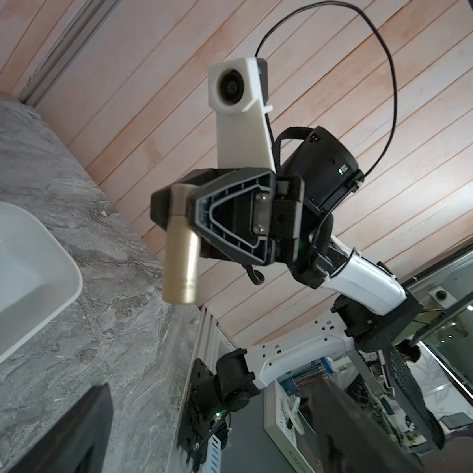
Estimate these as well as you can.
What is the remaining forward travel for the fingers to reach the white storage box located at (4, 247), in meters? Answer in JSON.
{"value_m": 0.279}
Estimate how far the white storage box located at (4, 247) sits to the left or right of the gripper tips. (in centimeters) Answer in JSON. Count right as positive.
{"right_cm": -30.2}
